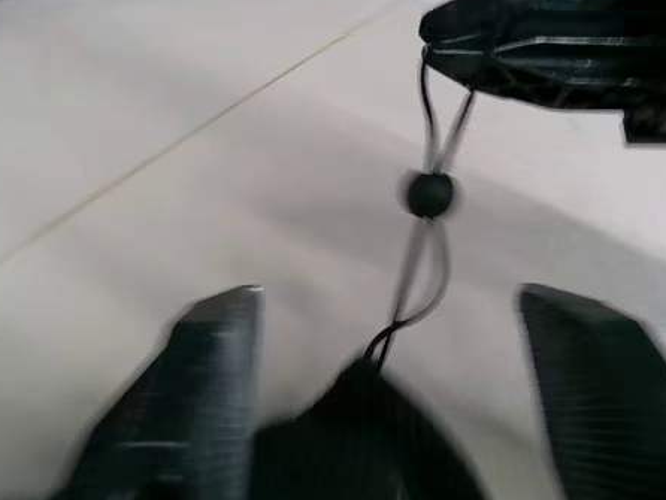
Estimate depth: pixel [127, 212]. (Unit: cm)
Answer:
The camera is 27.9 cm from pixel [127, 212].
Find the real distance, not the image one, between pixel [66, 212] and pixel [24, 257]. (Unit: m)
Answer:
0.033 m
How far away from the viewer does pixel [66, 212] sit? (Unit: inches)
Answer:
10.7 in from the camera.
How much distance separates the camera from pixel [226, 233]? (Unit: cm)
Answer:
I'd say 28.3 cm.
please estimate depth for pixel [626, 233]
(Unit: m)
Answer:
Close to 0.361 m.
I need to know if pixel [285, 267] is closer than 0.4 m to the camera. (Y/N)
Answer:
Y.
